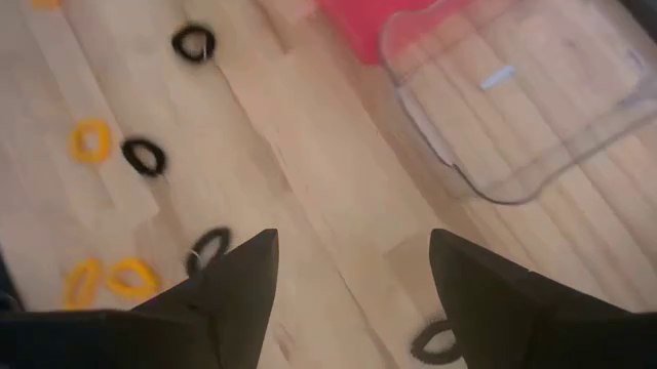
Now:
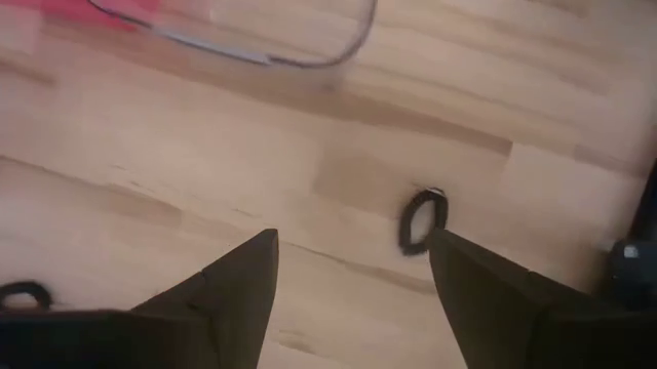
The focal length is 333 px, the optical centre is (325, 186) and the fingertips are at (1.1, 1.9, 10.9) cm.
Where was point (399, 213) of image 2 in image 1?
[431, 321]
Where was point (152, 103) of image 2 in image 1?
[335, 113]
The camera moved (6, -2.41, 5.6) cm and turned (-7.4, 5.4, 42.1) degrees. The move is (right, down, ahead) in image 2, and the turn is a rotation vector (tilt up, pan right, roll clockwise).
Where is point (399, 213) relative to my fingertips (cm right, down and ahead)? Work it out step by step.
Same point in image 1: (431, 321)
Lens distortion: small
With the camera's turn undone = (431, 321) rotated by (7.4, -5.4, -42.1) degrees = (442, 186)
Parallax in x = 442 - 399 = 43 px
Pixels from centre = 442 - 325 = 117 px
Depth = (focal length * move right - pixels from centre * move ahead) / parallax = (333 * 6 - 117 * 5.6) / 43 = (1998 - 655.2) / 43 = 1342.8 / 43 = 31.2 cm
Right of the camera = (x - centre x) * depth / focal length = (399 - 325) * 31.2 / 333 = 6.9 cm
Down from the camera = (y - centre y) * depth / focal length = (213 - 186) * 31.2 / 333 = 2.5 cm
From the fingertips = (right, down, depth) - fingertips = (6.9, 2.5, 31.2) - (1.1, 1.9, 10.9) = (5.8, 0.6, 20.3) cm
Between the fingers? no
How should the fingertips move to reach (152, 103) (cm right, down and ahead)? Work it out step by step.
Same point in image 1: (335, 113)
Lens distortion: small
With the camera's turn undone = (335, 113) rotated by (7.4, -5.4, -42.1) degrees = (237, 94)
Parallax in x = 237 - 152 = 85 px
Pixels from centre = 237 - 325 = -88 px
Depth = (focal length * move right - pixels from centre * move ahead) / parallax = (333 * 6 - (-88) * 5.6) / 85 = (1998 - (-492.8)) / 85 = 2490.8 / 85 = 29.3 cm
Right of the camera: about -15.4 cm
Down from the camera: about -7.4 cm
From the fingertips = (right, down, depth) - fingertips = (-15.4, -7.4, 29.3) - (1.1, 1.9, 10.9) = (-16.5, -9.3, 18.4) cm
Between the fingers? no
